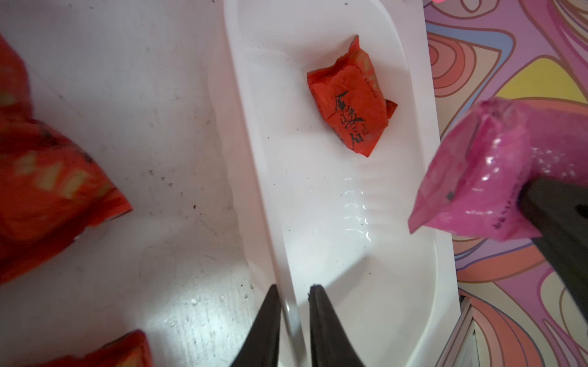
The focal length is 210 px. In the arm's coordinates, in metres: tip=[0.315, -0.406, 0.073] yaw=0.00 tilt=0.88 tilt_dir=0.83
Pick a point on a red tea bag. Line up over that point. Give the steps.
Red tea bag: pixel (354, 107)
Where the gripper would land: (241, 269)
Offset right in the image ≈ 0.091 m
Offset up in the image ≈ 0.124 m
Image right, in the arm's axes = (cos(yaw), sin(yaw)) = (cos(0.00), sin(0.00)) = (1.000, 0.000)
Image up, in the arm's axes = (-sin(yaw), cos(yaw)) = (0.000, 1.000)
Move = offset right × image right + offset up × image up = 0.091 × (1.000, 0.000) + 0.124 × (0.000, 1.000) = (0.091, 0.124) m
Goal = tip + move = (0.315, -0.406) + (0.091, 0.124) = (0.406, -0.282) m
Distance to move = √(0.091² + 0.124²) = 0.154 m
Lined up already (within 0.02 m)? 0.154 ≥ 0.02, so no
